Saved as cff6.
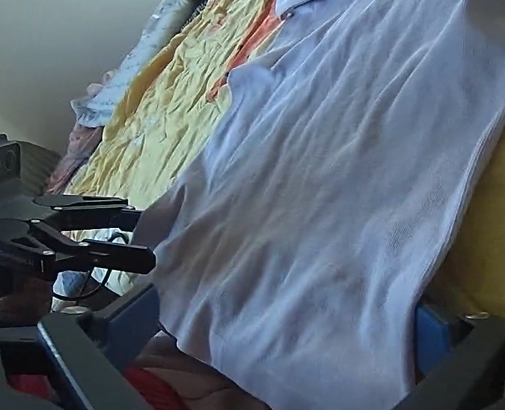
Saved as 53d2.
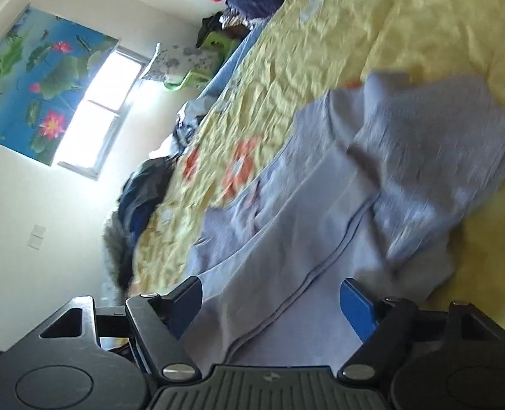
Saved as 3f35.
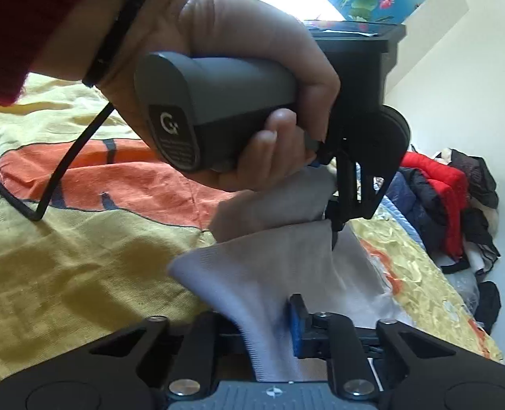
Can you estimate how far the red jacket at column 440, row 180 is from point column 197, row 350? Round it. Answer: 164 cm
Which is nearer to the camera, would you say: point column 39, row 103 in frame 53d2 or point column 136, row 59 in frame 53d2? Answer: point column 39, row 103 in frame 53d2
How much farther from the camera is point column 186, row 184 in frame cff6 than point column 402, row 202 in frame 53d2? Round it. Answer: 25 cm
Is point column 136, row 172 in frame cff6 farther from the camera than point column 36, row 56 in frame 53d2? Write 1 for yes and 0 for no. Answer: 0
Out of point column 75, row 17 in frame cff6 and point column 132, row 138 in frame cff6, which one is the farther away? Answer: point column 75, row 17 in frame cff6
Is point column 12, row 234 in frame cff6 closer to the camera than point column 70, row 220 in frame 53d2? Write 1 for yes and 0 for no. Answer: 1
